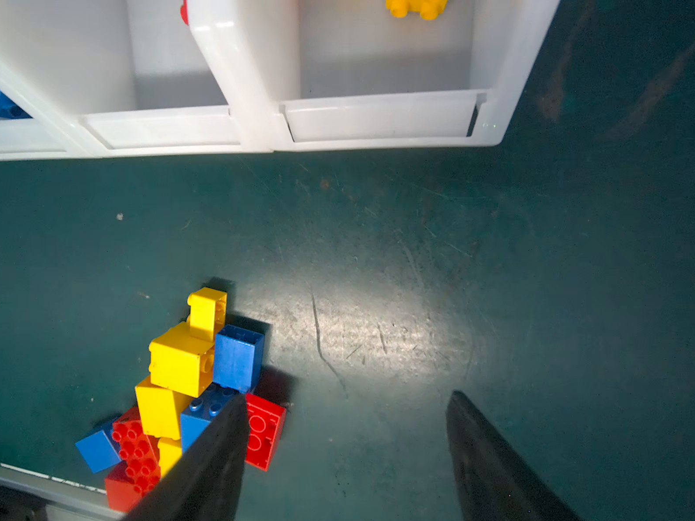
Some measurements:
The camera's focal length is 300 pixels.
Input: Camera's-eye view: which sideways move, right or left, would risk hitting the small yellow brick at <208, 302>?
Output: Left
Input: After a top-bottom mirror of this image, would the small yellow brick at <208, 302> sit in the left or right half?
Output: Left
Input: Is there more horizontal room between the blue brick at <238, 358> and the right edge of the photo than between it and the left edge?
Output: Yes
